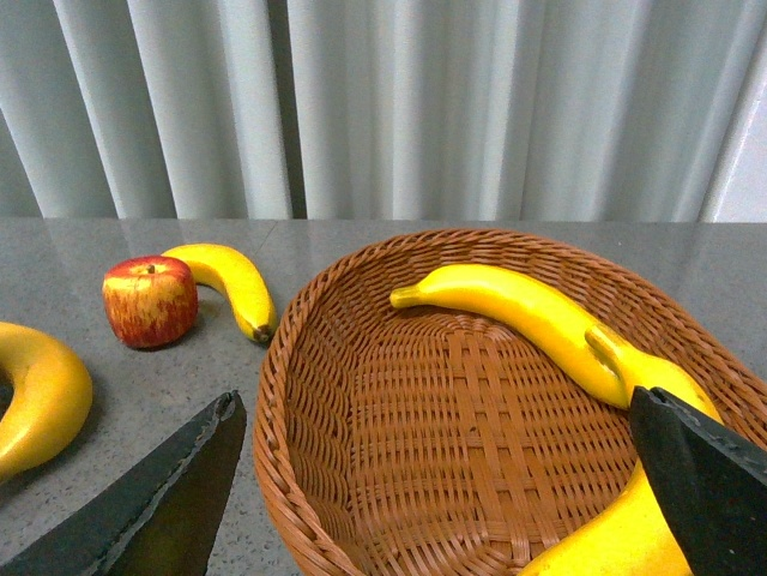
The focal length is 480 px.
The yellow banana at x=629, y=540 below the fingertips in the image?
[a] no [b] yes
b
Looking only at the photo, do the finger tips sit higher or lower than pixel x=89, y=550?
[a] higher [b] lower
a
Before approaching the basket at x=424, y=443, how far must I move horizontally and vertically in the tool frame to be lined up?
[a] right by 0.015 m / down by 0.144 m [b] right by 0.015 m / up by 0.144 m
a
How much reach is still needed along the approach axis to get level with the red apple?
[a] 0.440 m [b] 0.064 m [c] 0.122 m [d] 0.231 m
d
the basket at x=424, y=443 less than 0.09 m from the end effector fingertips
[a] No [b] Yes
a
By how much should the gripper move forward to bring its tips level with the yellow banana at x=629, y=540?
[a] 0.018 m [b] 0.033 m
b
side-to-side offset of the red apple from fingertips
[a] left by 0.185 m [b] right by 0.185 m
a
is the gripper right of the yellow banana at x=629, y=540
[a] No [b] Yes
a
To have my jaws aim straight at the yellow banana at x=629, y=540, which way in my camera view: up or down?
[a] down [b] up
a
